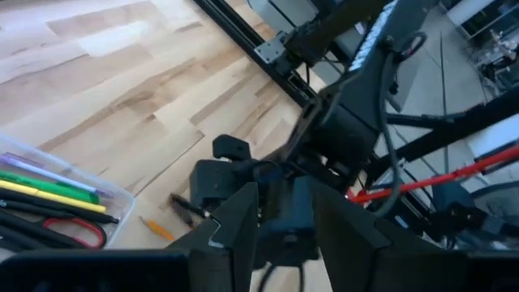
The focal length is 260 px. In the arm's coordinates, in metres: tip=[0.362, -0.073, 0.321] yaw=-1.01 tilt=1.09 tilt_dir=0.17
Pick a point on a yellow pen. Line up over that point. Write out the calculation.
Yellow pen: at (6, 185)
Spot straight below the gripper: (120, 285)
Error right in the picture ≈ -0.149 m
Error up in the picture ≈ 0.089 m
Picture right, in the arm's axes = (cos(yaw), sin(yaw)) = (cos(-1.01), sin(-1.01)) = (0.532, -0.847)
Picture up, in the arm's axes = (-sin(yaw), cos(yaw)) = (0.847, 0.532)
Move = error right × picture right + error up × picture up = -0.149 × (0.532, -0.847) + 0.089 × (0.847, 0.532) = (-0.004, 0.174) m
Target = tip + move = (0.362, -0.073) + (-0.004, 0.174) = (0.358, 0.101) m
Distance to move = √((-0.004)² + 0.174²) = 0.174 m
Lined up to begin with (within 0.02 m)? 0.174 ≥ 0.02, so no
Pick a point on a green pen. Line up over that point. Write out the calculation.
Green pen: at (69, 191)
Spot straight below the gripper: (120, 285)
Error right in the picture ≈ -0.090 m
Error up in the picture ≈ 0.097 m
Picture right, in the arm's axes = (cos(yaw), sin(yaw)) = (cos(-1.01), sin(-1.01)) = (0.532, -0.847)
Picture up, in the arm's axes = (-sin(yaw), cos(yaw)) = (0.847, 0.532)
Move = error right × picture right + error up × picture up = -0.090 × (0.532, -0.847) + 0.097 × (0.847, 0.532) = (0.034, 0.128) m
Target = tip + move = (0.362, -0.073) + (0.034, 0.128) = (0.396, 0.055) m
Distance to move = √(0.034² + 0.128²) = 0.132 m
Lined up to begin with (within 0.02 m)? 0.132 ≥ 0.02, so no
